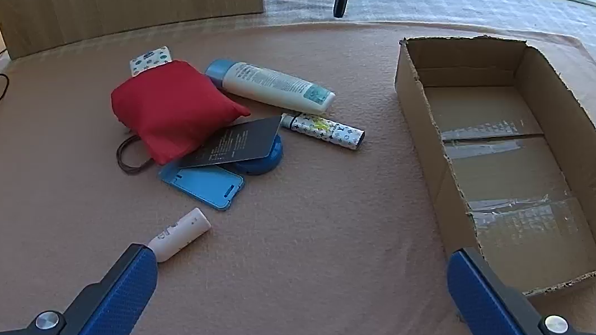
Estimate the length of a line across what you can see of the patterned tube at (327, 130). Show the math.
Physical size ≈ 8.3 cm
Endpoints: (281, 117), (362, 141)
Size in pixels = √((362 - 281)² + (141 - 117)²) = 84 px
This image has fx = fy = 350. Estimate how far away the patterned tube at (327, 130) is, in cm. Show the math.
Distance from the camera = focal length × physical size / size in pixels = 350 × 8.3 / 84 = 34.6 cm
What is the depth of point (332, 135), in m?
0.32
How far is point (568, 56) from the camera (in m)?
0.41
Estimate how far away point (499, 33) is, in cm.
44.4
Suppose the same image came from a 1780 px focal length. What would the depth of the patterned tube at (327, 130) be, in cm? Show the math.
Distance from the camera = focal length × physical size / size in pixels = 1780 × 8.3 / 84 = 175.9 cm
